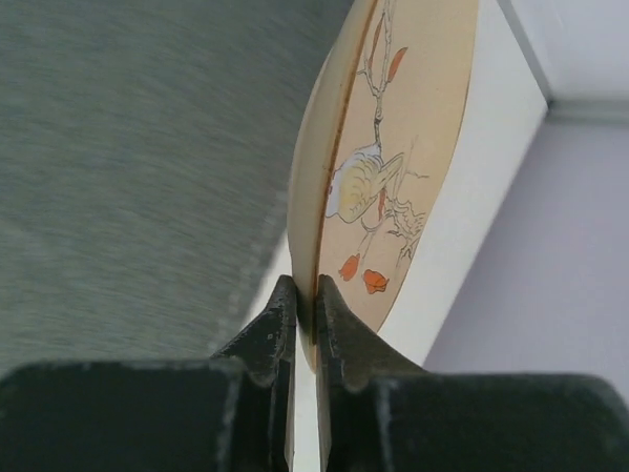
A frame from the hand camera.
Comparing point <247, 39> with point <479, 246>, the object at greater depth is point <479, 246>.
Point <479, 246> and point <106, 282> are 46.5 cm apart.
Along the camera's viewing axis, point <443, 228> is 49.2 cm out.
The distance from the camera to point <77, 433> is 3.1 cm.
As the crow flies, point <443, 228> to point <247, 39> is 31.8 cm.
